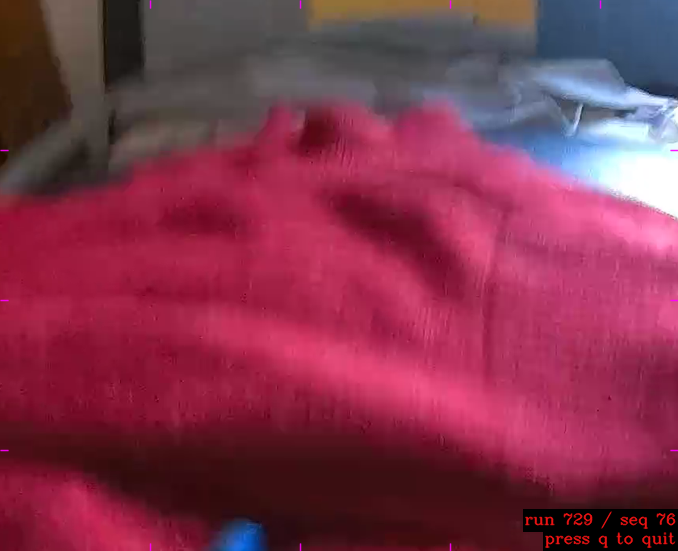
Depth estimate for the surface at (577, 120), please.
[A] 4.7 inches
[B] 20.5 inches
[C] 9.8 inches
[B]
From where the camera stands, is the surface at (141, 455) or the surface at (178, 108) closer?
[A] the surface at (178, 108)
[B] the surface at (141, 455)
[B]
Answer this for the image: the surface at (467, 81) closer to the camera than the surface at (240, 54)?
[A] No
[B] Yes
[B]
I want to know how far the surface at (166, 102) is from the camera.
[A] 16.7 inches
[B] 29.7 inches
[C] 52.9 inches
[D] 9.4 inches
[B]
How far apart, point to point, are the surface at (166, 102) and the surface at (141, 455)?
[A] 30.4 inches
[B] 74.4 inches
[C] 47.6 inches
[A]
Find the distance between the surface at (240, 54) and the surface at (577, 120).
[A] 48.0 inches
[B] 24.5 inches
[B]
